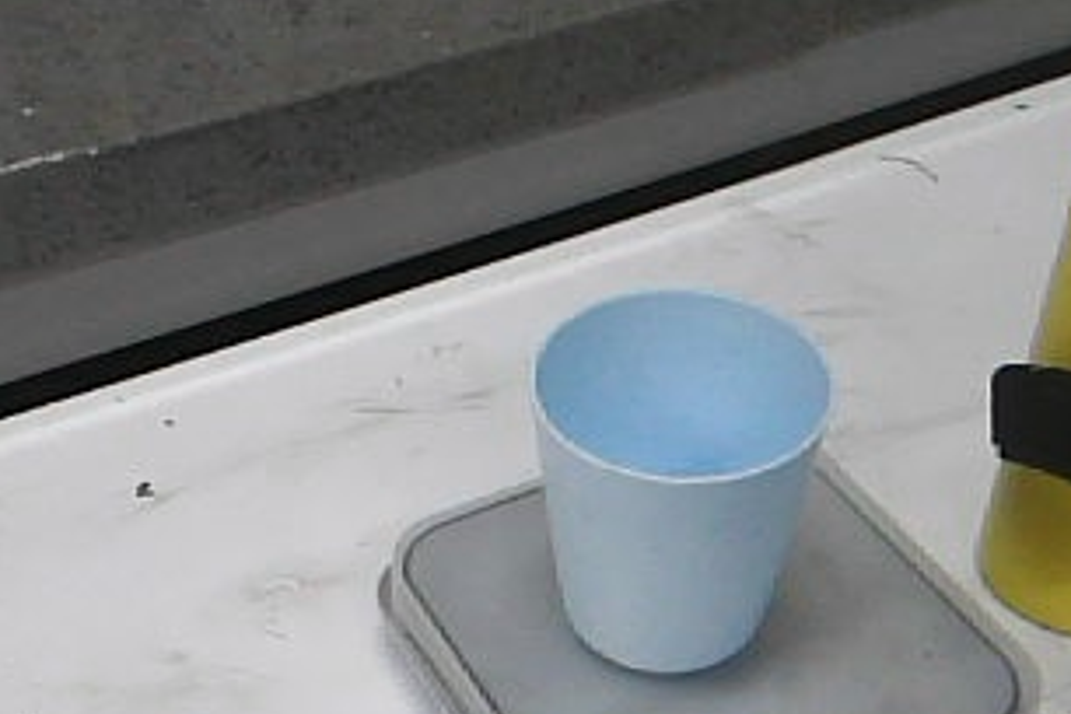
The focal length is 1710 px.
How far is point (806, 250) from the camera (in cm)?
67.1
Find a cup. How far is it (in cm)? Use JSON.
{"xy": [680, 400], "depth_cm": 46.1}
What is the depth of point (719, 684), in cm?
46.1
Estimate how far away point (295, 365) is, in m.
0.623
